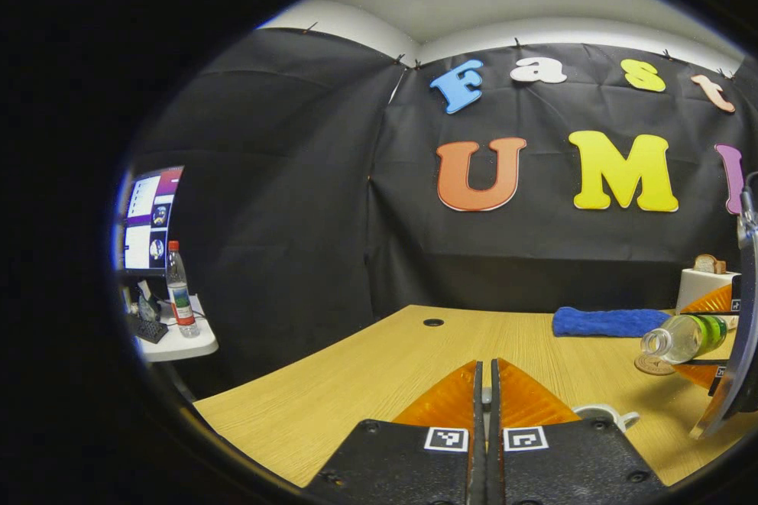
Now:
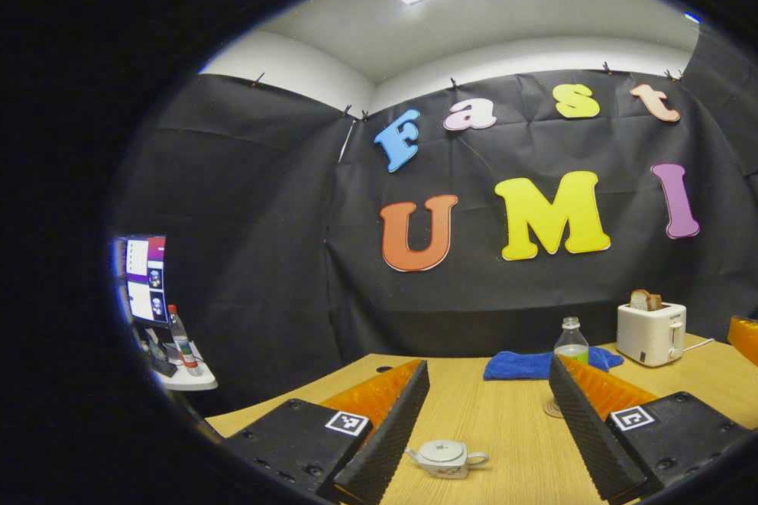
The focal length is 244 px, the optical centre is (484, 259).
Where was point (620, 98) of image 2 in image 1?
[681, 82]
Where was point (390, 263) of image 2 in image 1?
[445, 201]
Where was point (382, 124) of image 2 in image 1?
[438, 72]
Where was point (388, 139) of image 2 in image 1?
[447, 84]
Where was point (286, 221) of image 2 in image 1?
[327, 155]
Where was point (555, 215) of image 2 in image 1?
[629, 171]
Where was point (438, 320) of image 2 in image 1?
[496, 268]
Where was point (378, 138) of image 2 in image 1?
[435, 83]
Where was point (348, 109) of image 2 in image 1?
[400, 58]
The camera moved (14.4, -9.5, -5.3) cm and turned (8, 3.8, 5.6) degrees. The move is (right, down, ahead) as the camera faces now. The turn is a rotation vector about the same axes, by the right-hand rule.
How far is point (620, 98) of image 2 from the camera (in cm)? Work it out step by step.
In image 1: (681, 82)
Lens distortion: too large to triangulate
Depth by eye ≈ 66.3 cm
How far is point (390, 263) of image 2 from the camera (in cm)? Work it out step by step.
In image 1: (445, 201)
Lens distortion: too large to triangulate
Depth by eye ≈ 81.9 cm
